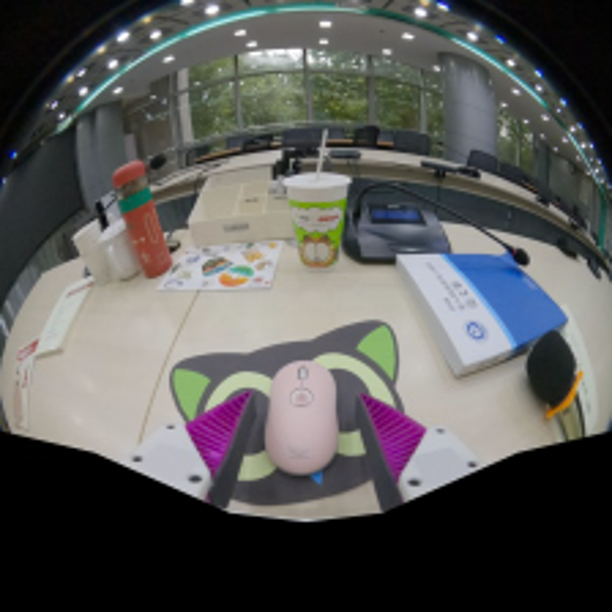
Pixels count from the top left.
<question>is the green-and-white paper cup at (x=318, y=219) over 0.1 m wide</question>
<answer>no</answer>
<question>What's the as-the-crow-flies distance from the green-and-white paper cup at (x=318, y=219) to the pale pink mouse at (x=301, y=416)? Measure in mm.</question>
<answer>Measured in 3D, the distance from the green-and-white paper cup at (x=318, y=219) to the pale pink mouse at (x=301, y=416) is 232 mm.</answer>
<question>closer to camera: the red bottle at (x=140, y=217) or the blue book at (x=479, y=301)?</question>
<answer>Of the red bottle at (x=140, y=217) and the blue book at (x=479, y=301), the lower depth value goes to the blue book.</answer>
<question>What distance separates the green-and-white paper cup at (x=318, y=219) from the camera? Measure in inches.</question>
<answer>Measured from the camera, the green-and-white paper cup at (x=318, y=219) is 11.6 in away.</answer>
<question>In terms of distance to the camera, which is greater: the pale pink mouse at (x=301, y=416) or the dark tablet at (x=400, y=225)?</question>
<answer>Of the pale pink mouse at (x=301, y=416) and the dark tablet at (x=400, y=225), the one farther from the camera is the dark tablet.</answer>
